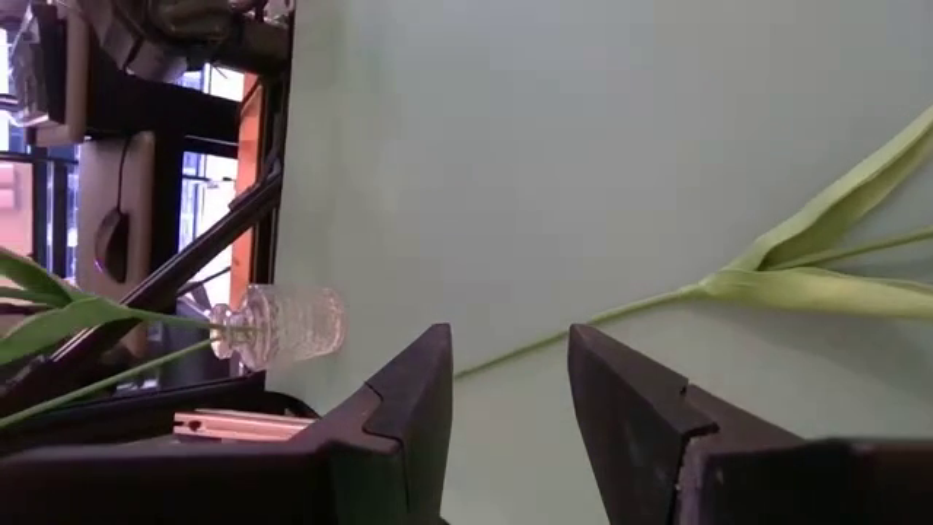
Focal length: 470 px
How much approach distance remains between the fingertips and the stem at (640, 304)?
Approx. 12.6 centimetres.
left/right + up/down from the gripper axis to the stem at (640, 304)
It's 7.4 centimetres to the right and 5.0 centimetres down.
